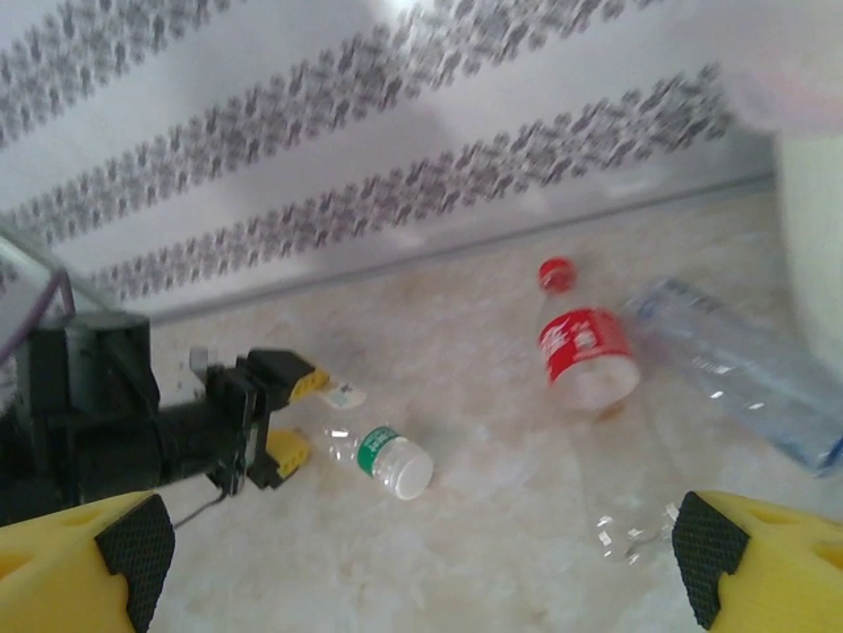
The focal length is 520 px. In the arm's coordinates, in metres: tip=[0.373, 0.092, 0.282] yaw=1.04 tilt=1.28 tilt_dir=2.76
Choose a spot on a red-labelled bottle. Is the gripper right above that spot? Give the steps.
Red-labelled bottle: pixel (586, 348)
Going straight down, the gripper lands: below the image
Gap right in the image ≈ 0.022 m
Gap up in the image ≈ 0.195 m
Image right, in the arm's axes = (cos(yaw), sin(yaw)) = (cos(1.04), sin(1.04)) = (0.506, 0.862)
Image up, in the arm's axes = (-sin(yaw), cos(yaw)) = (-0.862, 0.506)
Move = gap right * image right + gap up * image up = 0.022 * (0.506, 0.862) + 0.195 * (-0.862, 0.506) = (-0.157, 0.118) m
New position = tip + move = (0.373, 0.092) + (-0.157, 0.118) = (0.216, 0.210) m
Distance to move = sqrt((-0.157)^2 + 0.118^2) = 0.196 m
Lined up (within 0.02 m)? 0.196 >= 0.02, so no
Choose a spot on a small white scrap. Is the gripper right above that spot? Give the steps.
Small white scrap: pixel (340, 393)
Going straight down, the gripper lands: below the image
Gap right in the image ≈ -0.186 m
Gap up in the image ≈ 0.238 m
Image right, in the arm's axes = (cos(yaw), sin(yaw)) = (cos(1.04), sin(1.04)) = (0.506, 0.862)
Image up, in the arm's axes = (-sin(yaw), cos(yaw)) = (-0.862, 0.506)
Move = gap right * image right + gap up * image up = -0.186 * (0.506, 0.862) + 0.238 * (-0.862, 0.506) = (-0.299, -0.040) m
New position = tip + move = (0.373, 0.092) + (-0.299, -0.040) = (0.074, 0.052) m
Distance to move = sqrt((-0.299)^2 + (-0.040)^2) = 0.302 m
Lined up (within 0.02 m)? 0.302 >= 0.02, so no
